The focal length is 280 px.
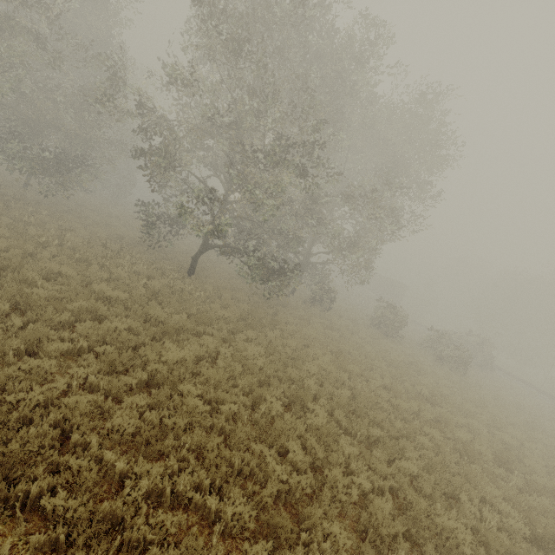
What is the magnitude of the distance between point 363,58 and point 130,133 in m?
19.4

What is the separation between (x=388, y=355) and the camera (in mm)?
17453

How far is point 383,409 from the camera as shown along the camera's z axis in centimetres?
1006

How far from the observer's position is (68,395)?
223 inches

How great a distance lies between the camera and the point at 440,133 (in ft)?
61.1

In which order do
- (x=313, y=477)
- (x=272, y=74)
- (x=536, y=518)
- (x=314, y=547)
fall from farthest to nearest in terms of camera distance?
(x=272, y=74)
(x=536, y=518)
(x=313, y=477)
(x=314, y=547)

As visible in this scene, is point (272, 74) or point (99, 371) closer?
point (99, 371)

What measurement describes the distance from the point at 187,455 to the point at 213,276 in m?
14.5

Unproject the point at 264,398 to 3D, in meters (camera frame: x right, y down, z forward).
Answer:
(-0.38, 3.65, 8.38)

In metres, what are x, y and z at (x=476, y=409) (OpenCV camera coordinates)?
(10.04, 6.67, 14.00)

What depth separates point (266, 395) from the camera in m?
7.61

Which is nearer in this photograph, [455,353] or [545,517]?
[545,517]

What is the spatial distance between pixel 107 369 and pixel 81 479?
113 inches

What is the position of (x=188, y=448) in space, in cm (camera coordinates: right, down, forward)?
(-180, 346, 561)

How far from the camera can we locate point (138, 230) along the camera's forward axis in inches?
918

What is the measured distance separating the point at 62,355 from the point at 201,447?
13.8 ft

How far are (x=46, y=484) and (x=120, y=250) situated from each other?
45.4 feet

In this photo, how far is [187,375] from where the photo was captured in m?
7.57

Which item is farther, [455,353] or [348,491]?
[455,353]

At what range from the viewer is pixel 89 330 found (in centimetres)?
721

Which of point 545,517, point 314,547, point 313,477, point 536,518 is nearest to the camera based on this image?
point 314,547

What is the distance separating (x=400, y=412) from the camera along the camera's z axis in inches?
420
